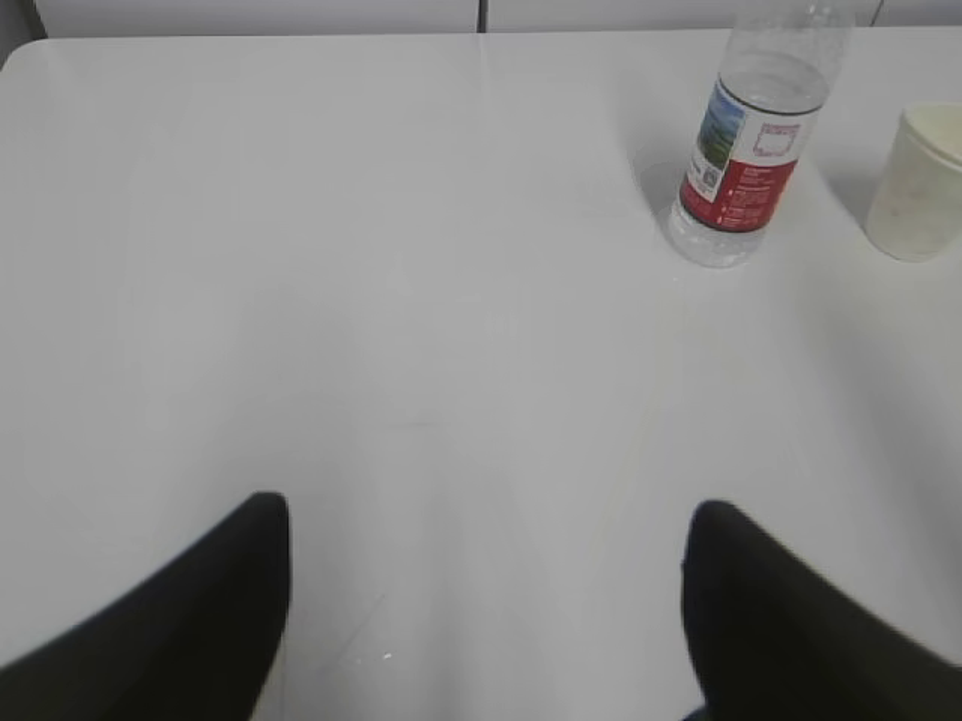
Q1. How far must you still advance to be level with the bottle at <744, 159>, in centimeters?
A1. 33.1

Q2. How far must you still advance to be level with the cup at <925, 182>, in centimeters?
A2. 35.9

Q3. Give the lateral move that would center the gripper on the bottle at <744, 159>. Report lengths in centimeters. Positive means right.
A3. +14.6

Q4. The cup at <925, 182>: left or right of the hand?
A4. right

